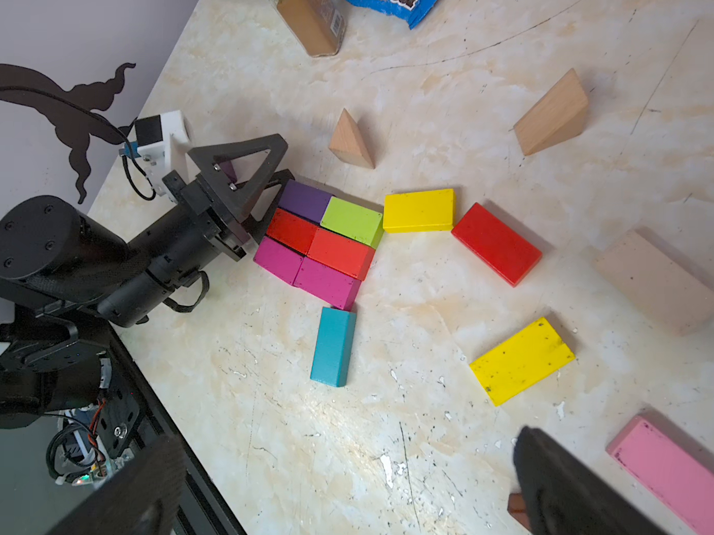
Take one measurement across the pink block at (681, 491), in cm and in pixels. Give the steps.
True size ≈ 2.8 cm
Edge pixels: (668, 507), (703, 467)
Size in the image = √((703 − 668)² + (507 − 467)²) = 53 px
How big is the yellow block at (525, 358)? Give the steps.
True size ≈ 6.0 cm
Edge pixels: (483, 386), (560, 336)
Size in the image = √((560 − 483)² + (386 − 336)²) = 92 px
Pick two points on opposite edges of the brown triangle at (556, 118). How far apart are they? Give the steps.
True size ≈ 3.7 cm
Edge pixels: (538, 101), (574, 136)
Size in the image = √((574 − 538)² + (136 − 101)²) = 50 px
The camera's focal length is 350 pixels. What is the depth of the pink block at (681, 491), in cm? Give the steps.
Distance from the camera = focal length × true size ÷ size in the image = 350 × 2.8 ÷ 53 = 18.5 cm
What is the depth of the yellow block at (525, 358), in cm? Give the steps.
Distance from the camera = focal length × true size ÷ size in the image = 350 × 6.0 ÷ 92 = 22.8 cm
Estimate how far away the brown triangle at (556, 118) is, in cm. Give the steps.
Distance from the camera = focal length × true size ÷ size in the image = 350 × 3.7 ÷ 50 = 25.9 cm
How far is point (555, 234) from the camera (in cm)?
26.0
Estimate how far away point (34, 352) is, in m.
0.28
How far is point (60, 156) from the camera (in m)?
0.59
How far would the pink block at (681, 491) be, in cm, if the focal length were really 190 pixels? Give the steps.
Distance from the camera = focal length × true size ÷ size in the image = 190 × 2.8 ÷ 53 = 10.0 cm
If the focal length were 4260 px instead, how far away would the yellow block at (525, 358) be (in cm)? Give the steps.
Distance from the camera = focal length × true size ÷ size in the image = 4260 × 6.0 ÷ 92 = 277.8 cm
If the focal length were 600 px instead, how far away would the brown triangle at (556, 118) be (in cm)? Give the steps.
Distance from the camera = focal length × true size ÷ size in the image = 600 × 3.7 ÷ 50 = 44.4 cm
